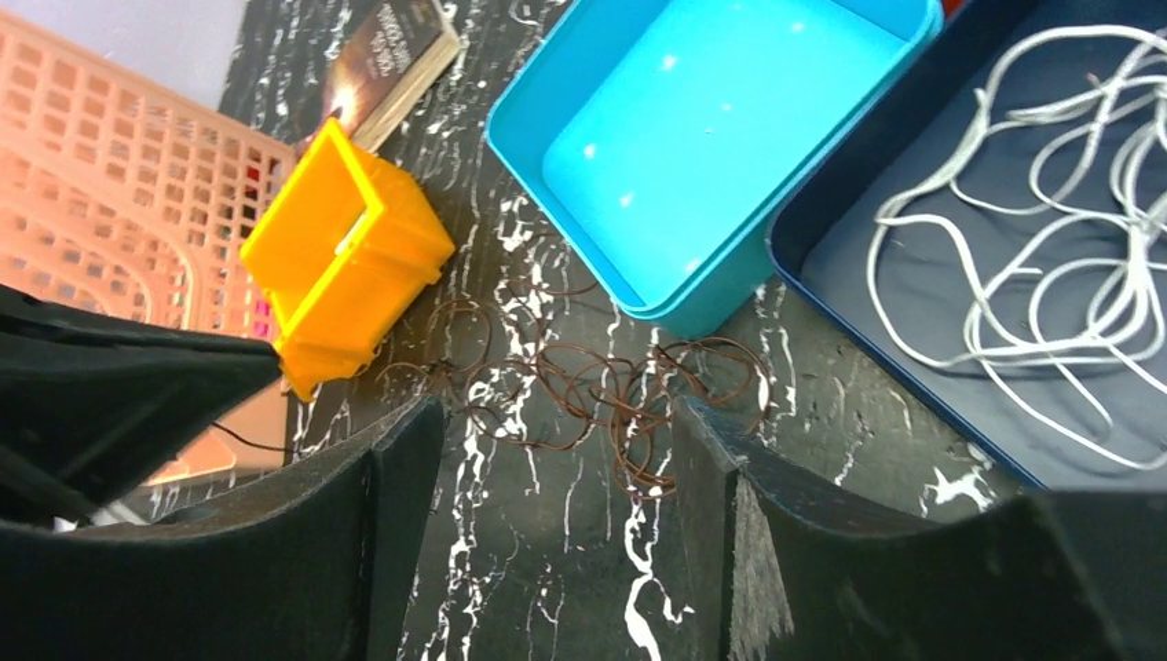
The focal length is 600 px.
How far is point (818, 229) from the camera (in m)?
0.28
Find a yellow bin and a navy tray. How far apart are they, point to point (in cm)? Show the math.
Yellow bin: pixel (350, 247), depth ≈ 39.0 cm
Navy tray: pixel (897, 145), depth ≈ 27.0 cm
Offset in the image plane ≈ 29.8 cm
Depth offset = 39.0 - 27.0 = 12.0 cm
Total distance = √(offset in the image plane² + depth offset²) = √(29.8² + 12.0²) = 32.1 cm
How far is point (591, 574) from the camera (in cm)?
33.0
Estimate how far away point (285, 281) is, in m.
0.51
